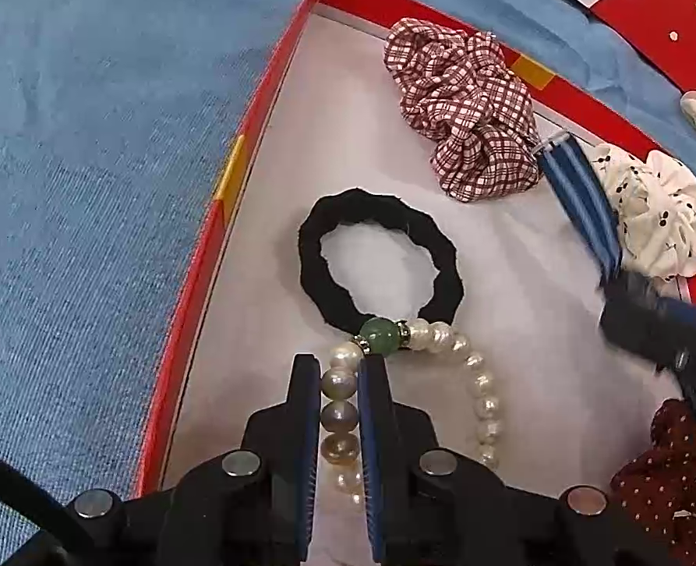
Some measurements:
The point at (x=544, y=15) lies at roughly 324 millimeters from the camera.
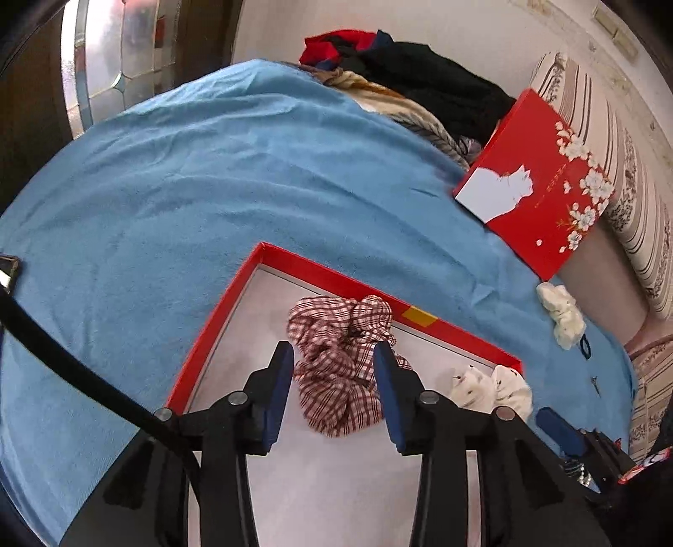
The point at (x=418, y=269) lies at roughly 238 millimeters from the camera.
